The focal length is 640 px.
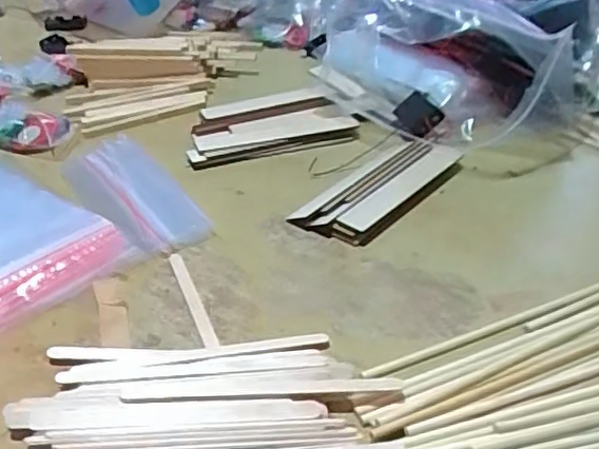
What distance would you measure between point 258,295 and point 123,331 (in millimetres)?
96

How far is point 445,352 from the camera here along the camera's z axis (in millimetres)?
406

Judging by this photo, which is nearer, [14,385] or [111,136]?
[14,385]

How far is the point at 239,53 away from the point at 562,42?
38.3cm

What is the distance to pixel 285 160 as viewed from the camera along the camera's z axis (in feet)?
2.016

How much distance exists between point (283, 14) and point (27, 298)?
0.610m

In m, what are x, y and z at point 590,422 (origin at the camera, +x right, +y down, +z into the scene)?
(0.156, 0.107, 0.367)

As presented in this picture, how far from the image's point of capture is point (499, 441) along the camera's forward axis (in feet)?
1.155

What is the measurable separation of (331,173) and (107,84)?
322 millimetres

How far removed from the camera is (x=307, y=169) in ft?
1.947

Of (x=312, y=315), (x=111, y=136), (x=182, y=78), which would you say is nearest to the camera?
(x=312, y=315)

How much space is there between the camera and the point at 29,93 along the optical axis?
0.723 metres

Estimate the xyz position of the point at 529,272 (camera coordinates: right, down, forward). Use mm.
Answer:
(164, 34, 482)

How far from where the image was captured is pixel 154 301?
0.441 meters

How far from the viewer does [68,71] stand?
0.751m

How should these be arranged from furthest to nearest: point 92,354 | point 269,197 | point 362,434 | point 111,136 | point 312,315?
point 111,136, point 269,197, point 312,315, point 92,354, point 362,434

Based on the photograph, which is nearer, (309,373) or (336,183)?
(309,373)

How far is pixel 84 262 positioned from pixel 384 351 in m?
0.223

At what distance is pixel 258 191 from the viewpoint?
0.562 meters

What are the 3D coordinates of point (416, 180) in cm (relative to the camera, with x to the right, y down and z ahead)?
(9.9, -3.8, 56.3)

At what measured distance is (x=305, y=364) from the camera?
38.0cm

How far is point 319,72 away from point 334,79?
2.9 cm

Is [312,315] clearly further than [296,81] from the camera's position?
No
